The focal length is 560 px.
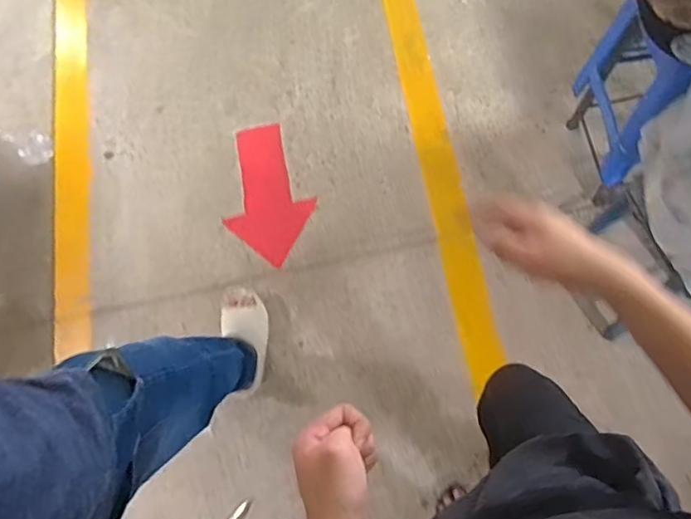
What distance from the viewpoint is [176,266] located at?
1.76m

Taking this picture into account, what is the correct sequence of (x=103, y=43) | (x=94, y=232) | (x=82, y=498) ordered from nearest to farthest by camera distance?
(x=82, y=498), (x=94, y=232), (x=103, y=43)

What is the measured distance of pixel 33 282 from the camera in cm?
184.4

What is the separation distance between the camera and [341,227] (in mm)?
1717

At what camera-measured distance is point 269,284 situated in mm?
1705

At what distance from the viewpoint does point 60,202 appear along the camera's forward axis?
1943 millimetres

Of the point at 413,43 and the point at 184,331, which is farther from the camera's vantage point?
the point at 413,43

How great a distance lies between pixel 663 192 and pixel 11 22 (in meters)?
2.34

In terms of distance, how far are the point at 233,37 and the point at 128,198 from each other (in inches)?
25.86

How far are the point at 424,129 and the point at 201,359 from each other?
1.08 meters

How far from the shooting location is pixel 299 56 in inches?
76.93

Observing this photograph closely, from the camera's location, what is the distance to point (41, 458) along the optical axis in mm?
549

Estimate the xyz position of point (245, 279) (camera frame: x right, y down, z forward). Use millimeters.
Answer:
(-281, 60, 1720)

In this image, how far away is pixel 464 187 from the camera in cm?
169.1

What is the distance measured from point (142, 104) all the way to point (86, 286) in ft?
2.11

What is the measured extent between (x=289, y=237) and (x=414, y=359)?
21.25 inches

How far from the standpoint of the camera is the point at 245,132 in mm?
1874

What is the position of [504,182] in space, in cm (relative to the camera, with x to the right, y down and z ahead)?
(49.6, -23.7, 166.6)

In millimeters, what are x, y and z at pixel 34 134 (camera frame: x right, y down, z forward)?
(-1011, -413, 2052)

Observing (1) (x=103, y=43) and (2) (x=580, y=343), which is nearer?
(2) (x=580, y=343)

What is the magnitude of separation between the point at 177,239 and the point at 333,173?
507mm

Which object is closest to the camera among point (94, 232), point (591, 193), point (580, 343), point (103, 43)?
point (580, 343)

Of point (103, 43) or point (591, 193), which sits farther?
point (103, 43)
